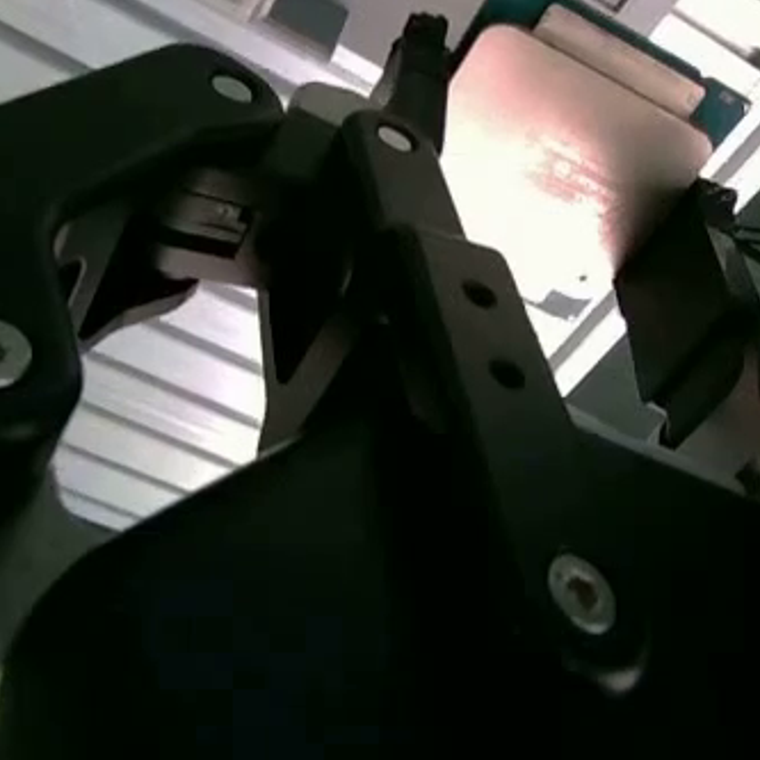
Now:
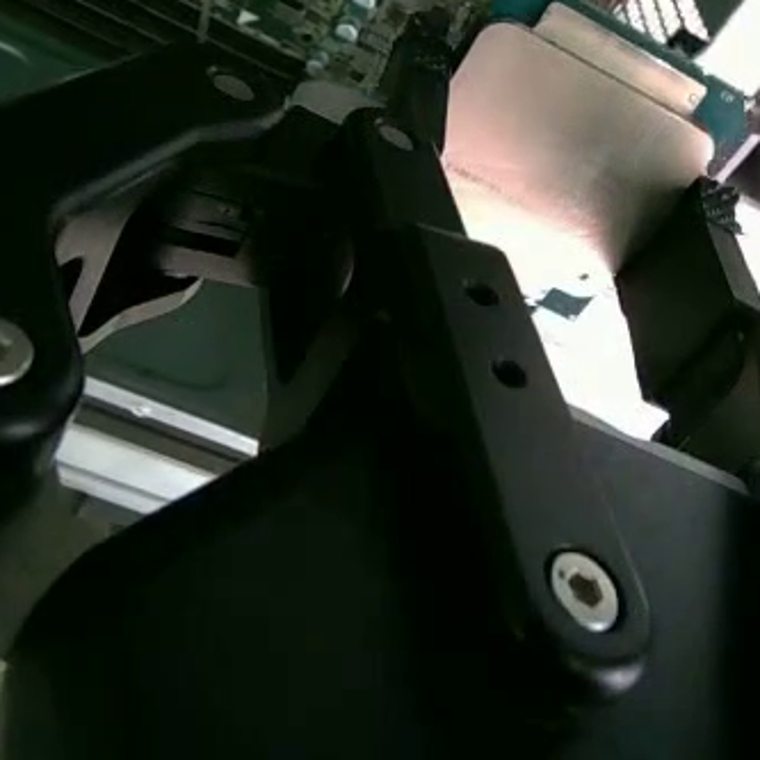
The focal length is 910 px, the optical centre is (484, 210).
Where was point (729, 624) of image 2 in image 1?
on the gripper
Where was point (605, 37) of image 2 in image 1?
moved
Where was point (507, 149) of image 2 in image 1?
moved
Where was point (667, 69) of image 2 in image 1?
moved
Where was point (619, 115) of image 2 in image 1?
moved
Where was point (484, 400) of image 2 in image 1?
on the gripper
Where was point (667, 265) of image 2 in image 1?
on the gripper
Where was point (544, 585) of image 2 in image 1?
on the gripper
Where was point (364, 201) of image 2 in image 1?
on the gripper
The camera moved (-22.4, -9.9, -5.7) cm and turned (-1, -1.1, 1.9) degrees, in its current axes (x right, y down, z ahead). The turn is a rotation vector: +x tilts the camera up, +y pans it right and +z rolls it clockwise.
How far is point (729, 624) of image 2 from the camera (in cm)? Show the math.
Match in image 1: it moves with the camera, so can't triangulate
Depth by eye ≈ 7.3 cm
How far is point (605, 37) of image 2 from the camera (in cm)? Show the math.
Match in image 1: it moved, so can't triangulate
Depth by eye ≈ 13.5 cm
